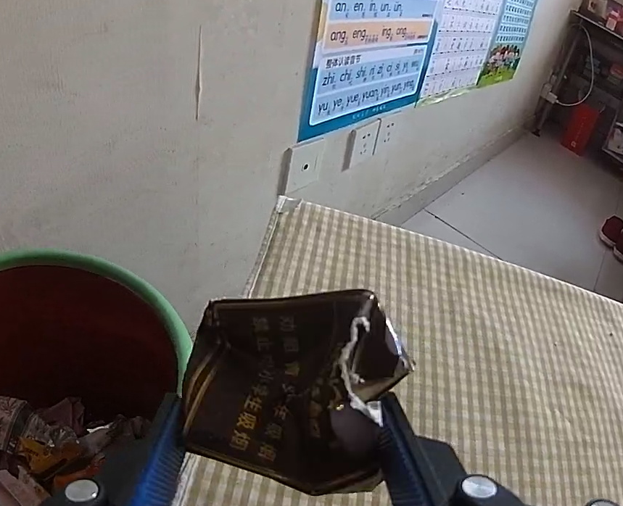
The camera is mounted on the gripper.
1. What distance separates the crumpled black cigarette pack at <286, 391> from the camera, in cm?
10.4
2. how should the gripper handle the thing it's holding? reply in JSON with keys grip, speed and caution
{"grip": "light but steady, from both sides", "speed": "slow", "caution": "it is thin and already crushed, so squeezing harder may deform it or make it slip"}
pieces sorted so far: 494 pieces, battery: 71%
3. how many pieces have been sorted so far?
494 pieces have been sorted so far.
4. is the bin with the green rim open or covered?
The bin is open, with no cover over its top.
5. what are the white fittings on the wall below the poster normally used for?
They are wall sockets, normally used for plugging in devices or cables.
